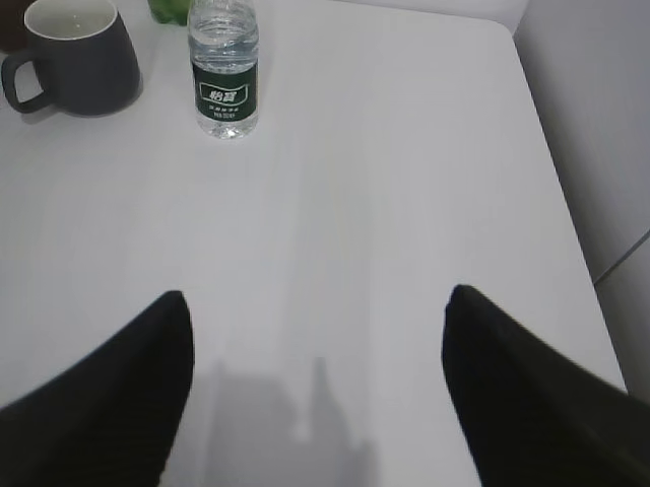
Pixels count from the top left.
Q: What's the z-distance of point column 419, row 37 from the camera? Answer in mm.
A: 597 mm
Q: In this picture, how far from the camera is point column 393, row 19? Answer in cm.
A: 61.3 cm
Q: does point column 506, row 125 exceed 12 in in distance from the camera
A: yes
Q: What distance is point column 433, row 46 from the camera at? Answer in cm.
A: 58.8 cm
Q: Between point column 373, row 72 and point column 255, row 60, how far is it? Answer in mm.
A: 175 mm
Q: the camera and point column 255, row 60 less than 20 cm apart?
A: no
